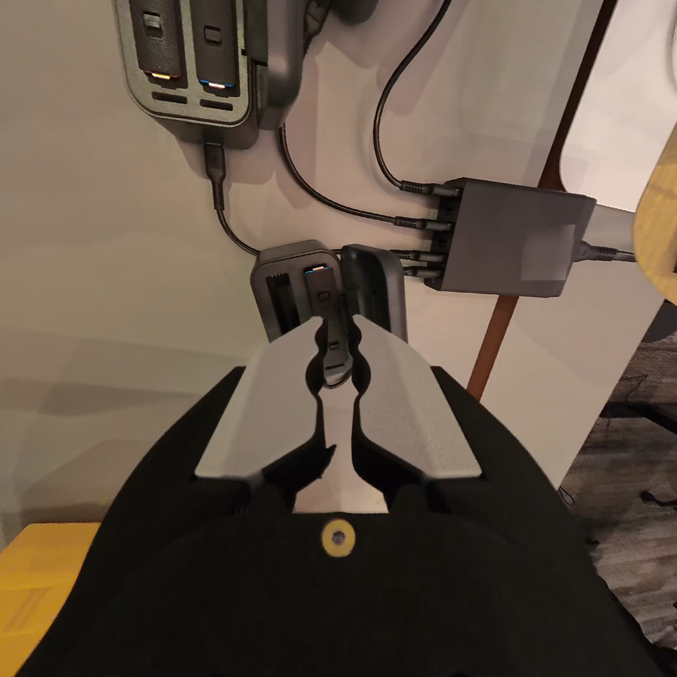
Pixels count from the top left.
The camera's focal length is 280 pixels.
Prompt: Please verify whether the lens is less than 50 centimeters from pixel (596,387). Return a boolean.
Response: True

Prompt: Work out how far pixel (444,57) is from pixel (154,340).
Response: ~25.4 centimeters.

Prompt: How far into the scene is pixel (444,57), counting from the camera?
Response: ~16.6 centimeters.

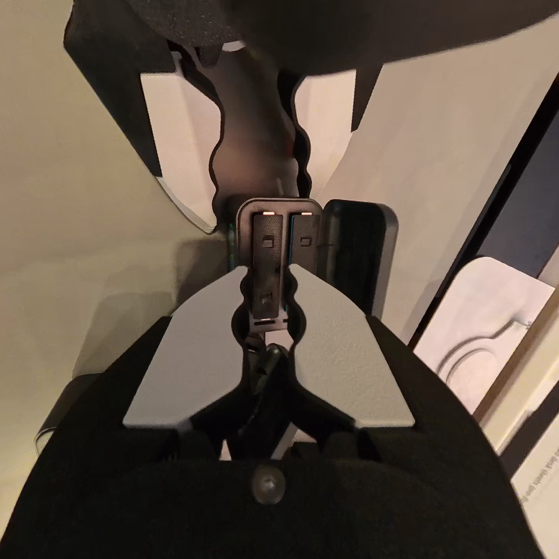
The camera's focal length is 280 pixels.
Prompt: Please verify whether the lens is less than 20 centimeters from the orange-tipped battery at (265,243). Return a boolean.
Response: True

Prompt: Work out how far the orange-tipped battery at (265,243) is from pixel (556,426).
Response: ~18.7 centimeters.

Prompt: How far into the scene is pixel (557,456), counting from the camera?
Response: ~15.6 centimeters.

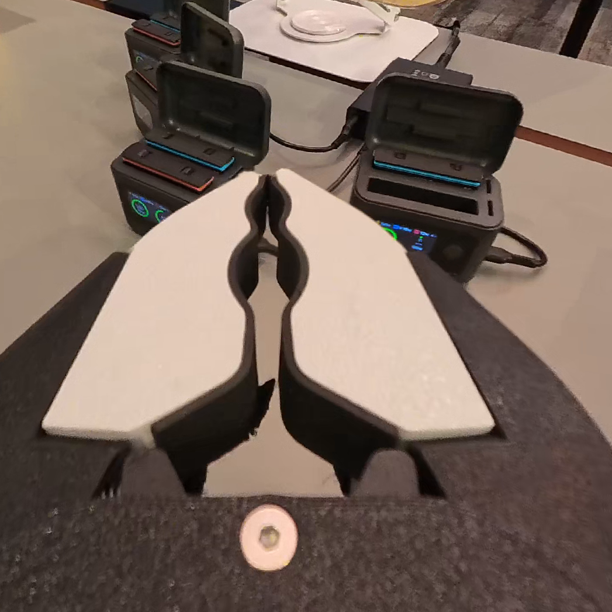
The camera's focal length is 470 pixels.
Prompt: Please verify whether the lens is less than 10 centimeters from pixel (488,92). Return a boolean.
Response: False

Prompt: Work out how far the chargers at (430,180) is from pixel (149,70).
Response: ~21.1 centimeters.

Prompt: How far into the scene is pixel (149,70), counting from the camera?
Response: ~30.0 centimeters.

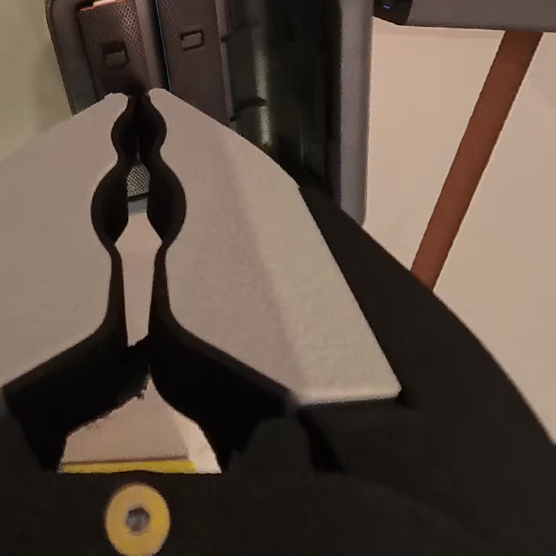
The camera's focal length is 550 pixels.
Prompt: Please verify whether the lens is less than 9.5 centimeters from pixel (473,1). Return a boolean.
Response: False

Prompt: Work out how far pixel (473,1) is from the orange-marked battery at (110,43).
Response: ~13.5 centimeters.

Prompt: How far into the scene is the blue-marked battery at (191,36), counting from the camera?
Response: ~12.9 centimeters.

